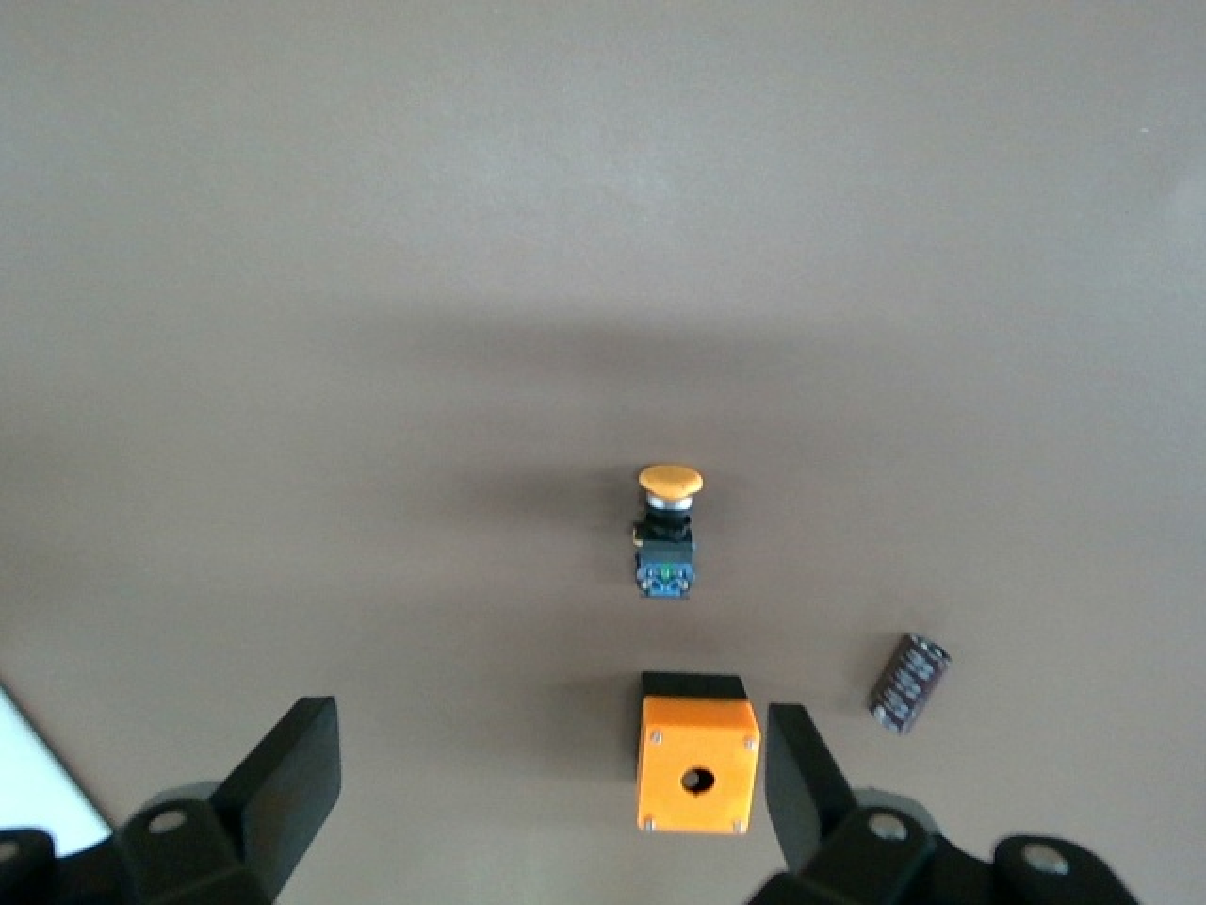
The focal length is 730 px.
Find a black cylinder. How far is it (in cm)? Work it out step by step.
Pixel: (914, 681)
Edges: (882, 723), (930, 642)
Span in the image = √((930 − 882)² + (723 − 642)²) = 94 px
True span ≈ 6.4 cm
Distance = focal length × true span ÷ span in the image = 730 × 6.4 ÷ 94 = 49.7 cm
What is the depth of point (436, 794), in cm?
53.3
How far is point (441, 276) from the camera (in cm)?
42.9
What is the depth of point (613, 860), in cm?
55.2
